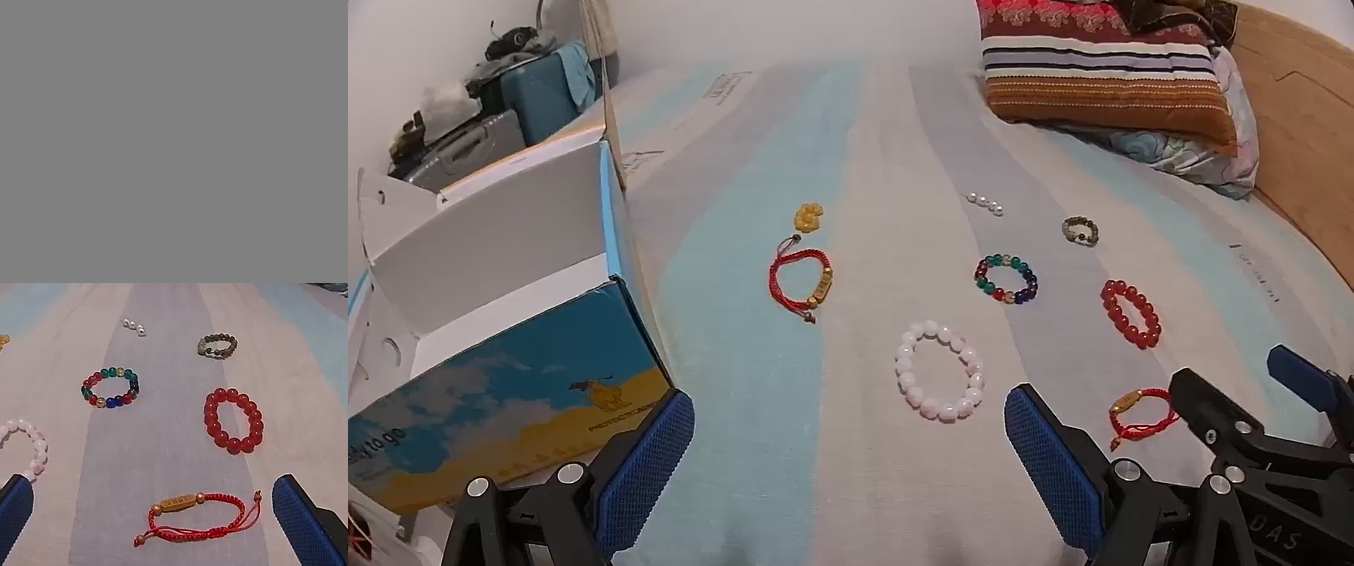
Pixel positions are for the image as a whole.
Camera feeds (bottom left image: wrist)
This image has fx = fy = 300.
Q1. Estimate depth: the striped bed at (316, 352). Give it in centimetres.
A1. ~40.8 centimetres.

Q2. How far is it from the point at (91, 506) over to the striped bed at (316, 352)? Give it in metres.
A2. ~0.379 metres.

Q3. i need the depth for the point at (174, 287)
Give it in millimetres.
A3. ~585 millimetres.

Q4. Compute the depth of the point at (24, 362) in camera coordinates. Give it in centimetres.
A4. ~34.2 centimetres.

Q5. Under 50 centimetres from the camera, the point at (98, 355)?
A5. Yes.

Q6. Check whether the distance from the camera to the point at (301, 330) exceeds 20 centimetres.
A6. Yes.

